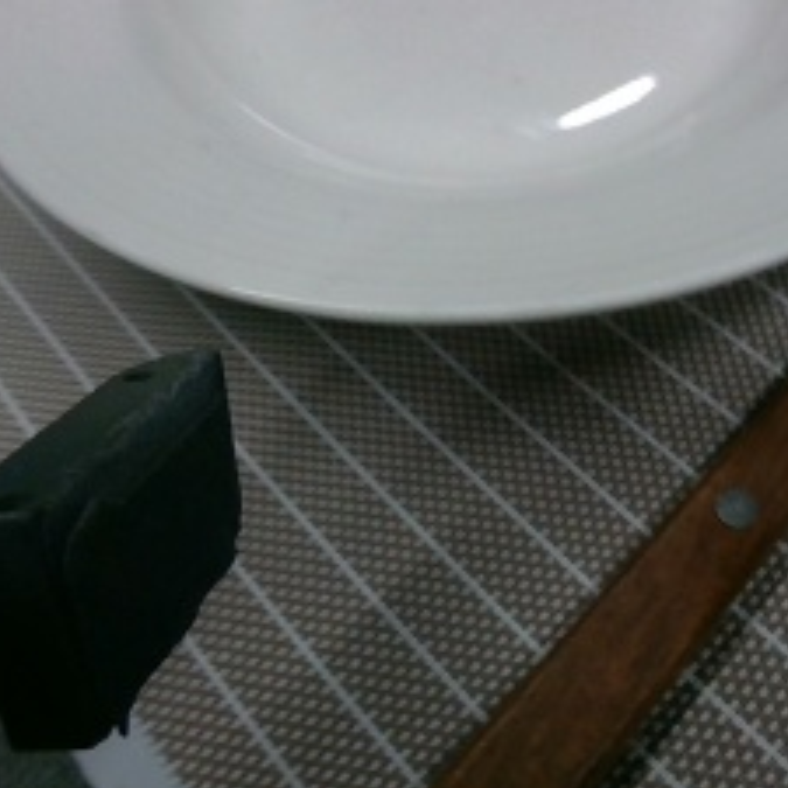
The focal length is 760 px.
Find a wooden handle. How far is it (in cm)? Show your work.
Location: (544, 751)
Opposite edges: (622, 574), (702, 642)
Size in pixels = sqrt((702 - 622)^2 + (642 - 574)^2) = 105 px
Real size ≈ 1.5 cm
Distance = focal length * real size / size in pixels = 760 * 1.5 / 105 = 10.9 cm
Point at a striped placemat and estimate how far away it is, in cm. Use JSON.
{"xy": [467, 460], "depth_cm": 13.4}
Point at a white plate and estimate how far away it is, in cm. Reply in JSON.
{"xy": [358, 159], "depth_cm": 15.8}
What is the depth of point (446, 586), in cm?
12.4
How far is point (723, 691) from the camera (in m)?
0.11
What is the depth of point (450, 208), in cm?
12.3
